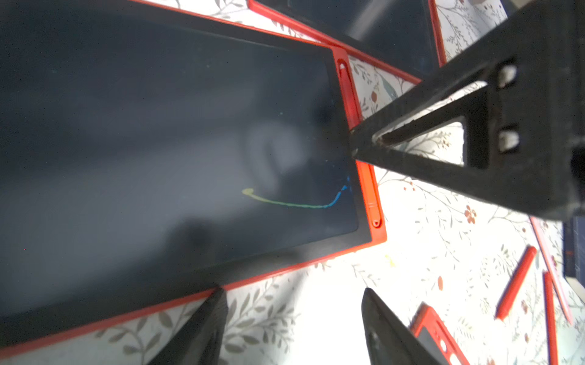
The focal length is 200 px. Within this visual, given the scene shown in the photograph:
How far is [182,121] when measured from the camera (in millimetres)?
105

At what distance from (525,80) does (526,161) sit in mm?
24

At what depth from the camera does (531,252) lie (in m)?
0.224

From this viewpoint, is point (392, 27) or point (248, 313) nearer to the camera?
point (248, 313)

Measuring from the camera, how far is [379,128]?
0.100 metres

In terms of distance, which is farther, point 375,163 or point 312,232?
point 312,232

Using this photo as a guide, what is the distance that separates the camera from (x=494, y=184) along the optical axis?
0.069 m

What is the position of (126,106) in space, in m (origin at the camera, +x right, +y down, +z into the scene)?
(-0.078, -0.033, 0.096)

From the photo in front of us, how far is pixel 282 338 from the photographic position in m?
0.106

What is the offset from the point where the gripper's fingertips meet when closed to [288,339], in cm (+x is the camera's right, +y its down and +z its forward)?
(-0.2, 2.6, 1.1)

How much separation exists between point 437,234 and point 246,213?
160 mm

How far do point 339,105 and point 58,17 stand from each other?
6.00 inches

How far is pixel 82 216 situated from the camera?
84mm

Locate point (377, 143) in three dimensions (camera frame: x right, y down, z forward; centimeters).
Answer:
(4.2, -1.8, 10.2)

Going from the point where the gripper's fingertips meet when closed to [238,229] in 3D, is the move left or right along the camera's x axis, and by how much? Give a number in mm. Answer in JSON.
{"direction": "left", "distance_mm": 28}

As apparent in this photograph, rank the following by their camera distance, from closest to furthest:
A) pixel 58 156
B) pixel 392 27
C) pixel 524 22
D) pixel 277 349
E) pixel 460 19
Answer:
1. pixel 524 22
2. pixel 58 156
3. pixel 277 349
4. pixel 392 27
5. pixel 460 19

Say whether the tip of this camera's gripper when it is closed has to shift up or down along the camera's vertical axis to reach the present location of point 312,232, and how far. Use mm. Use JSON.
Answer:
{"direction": "up", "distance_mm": 22}

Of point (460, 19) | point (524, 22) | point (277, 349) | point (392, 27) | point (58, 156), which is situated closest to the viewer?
point (524, 22)

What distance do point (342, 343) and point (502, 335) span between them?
0.569 feet

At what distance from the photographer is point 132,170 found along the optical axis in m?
0.094

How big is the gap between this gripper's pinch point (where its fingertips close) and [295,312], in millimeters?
23

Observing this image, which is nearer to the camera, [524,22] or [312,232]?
[524,22]

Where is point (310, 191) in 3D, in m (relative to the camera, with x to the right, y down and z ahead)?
(0.011, 0.006, 0.128)

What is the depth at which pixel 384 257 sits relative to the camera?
0.144 metres

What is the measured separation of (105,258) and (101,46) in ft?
0.301

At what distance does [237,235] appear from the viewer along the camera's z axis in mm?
106

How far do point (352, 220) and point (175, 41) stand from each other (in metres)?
0.143
